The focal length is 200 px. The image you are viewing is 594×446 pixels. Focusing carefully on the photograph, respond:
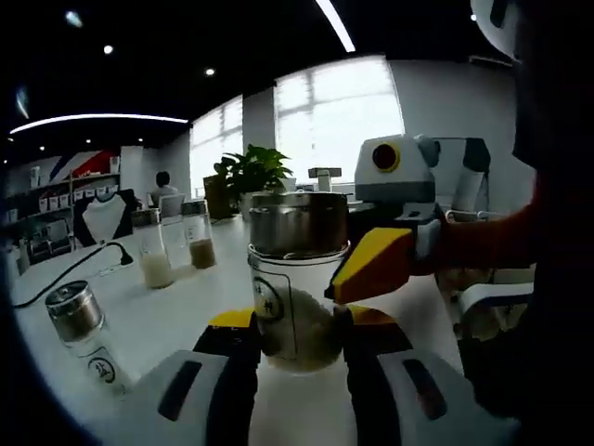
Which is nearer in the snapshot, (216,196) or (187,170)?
(216,196)

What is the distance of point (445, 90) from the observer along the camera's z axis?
148.8cm

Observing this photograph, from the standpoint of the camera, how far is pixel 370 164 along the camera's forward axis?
16.8 cm

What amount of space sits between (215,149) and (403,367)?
12.787 ft

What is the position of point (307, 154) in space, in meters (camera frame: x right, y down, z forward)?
(0.051, -0.901, 2.495)

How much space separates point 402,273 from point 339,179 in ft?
7.85

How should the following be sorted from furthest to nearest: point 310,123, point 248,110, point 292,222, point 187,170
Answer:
point 187,170, point 248,110, point 310,123, point 292,222

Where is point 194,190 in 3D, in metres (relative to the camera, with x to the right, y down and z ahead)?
(-2.359, -0.705, 3.726)

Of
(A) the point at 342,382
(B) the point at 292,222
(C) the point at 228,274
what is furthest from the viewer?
(C) the point at 228,274

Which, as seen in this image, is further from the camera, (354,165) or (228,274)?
(354,165)

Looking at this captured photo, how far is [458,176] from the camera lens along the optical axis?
1.53 metres

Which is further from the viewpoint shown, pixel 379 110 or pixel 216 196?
pixel 379 110

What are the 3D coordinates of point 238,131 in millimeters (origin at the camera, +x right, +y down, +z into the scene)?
(-1100, -1547, 2949)

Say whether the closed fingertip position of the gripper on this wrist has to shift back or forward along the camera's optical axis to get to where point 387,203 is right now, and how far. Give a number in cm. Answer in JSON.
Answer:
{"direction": "forward", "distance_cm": 4.3}

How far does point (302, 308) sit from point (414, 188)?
5.23 inches

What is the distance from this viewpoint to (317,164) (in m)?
2.46

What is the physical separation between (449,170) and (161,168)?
5.99 m

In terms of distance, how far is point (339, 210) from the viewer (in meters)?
0.08

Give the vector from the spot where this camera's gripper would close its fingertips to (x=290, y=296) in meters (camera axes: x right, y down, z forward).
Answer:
(-0.003, -0.020, -0.048)

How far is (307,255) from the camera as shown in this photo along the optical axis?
7.6cm

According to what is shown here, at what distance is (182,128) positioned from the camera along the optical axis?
11.888 ft

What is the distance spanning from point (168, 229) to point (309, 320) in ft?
3.26

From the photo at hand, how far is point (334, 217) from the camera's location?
0.261 feet

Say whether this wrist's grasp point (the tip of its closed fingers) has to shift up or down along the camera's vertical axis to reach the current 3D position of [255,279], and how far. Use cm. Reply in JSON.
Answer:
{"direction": "up", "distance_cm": 2.5}

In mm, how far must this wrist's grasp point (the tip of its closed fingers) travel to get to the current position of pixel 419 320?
123

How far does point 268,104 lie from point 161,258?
2974mm

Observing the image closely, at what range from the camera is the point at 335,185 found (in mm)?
2380
